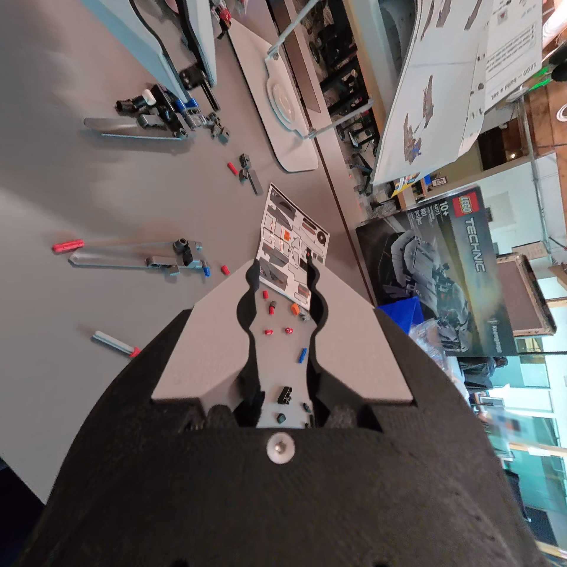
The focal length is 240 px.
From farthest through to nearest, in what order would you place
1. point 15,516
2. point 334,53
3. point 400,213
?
point 334,53, point 400,213, point 15,516

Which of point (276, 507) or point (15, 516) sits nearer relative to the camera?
point (276, 507)

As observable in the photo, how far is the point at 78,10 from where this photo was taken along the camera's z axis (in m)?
0.19

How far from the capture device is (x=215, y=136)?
0.912 feet

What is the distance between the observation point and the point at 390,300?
637 mm

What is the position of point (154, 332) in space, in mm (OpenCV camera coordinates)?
(-101, 39, 187)

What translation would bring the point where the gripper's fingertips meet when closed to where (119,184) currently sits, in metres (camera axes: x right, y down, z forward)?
(-0.130, -0.064, 0.036)

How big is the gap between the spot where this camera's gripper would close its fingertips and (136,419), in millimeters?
112

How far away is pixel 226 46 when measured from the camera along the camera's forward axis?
0.34 meters

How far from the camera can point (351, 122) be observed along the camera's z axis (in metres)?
3.50

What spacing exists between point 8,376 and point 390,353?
18.8 centimetres

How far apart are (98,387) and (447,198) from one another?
64.0 centimetres

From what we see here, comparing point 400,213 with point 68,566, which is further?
point 400,213

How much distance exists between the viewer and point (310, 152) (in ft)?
1.60

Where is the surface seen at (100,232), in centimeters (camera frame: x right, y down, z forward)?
(-13.2, -3.7, 17.2)

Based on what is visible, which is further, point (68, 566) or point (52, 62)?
point (52, 62)

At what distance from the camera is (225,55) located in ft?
1.08

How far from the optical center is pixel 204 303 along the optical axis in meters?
0.10

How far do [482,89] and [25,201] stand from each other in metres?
0.59

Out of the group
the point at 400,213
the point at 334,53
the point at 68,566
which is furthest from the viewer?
the point at 334,53

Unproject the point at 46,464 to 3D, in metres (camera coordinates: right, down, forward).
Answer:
(-0.130, 0.099, 0.130)

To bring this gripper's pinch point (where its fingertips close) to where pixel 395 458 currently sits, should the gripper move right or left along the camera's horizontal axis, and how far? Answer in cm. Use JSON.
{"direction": "right", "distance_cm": 2.2}

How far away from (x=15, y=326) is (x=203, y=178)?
196 millimetres

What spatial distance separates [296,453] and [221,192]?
274mm

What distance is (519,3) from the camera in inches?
13.82

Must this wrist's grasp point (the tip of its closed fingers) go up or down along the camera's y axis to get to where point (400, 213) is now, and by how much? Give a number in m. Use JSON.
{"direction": "up", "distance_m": 0.150}
